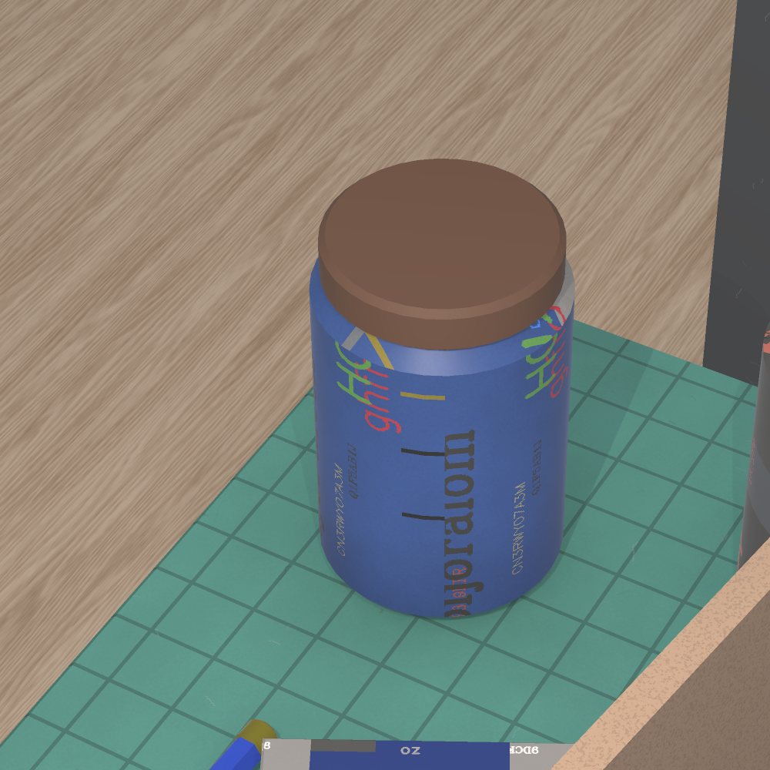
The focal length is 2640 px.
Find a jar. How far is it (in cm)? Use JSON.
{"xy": [441, 386], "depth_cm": 72.5}
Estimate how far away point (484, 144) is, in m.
2.373
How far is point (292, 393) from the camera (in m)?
2.138
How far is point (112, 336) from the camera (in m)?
2.191
